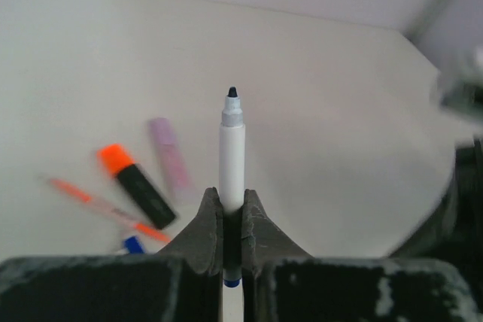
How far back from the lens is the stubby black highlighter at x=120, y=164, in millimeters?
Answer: 330 mm
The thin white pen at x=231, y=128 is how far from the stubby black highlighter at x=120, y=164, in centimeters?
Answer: 25.5 cm
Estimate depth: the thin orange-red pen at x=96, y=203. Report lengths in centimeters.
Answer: 31.0 cm
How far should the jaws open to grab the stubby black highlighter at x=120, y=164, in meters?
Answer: 0.023 m
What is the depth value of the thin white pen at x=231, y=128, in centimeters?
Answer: 10.4 cm
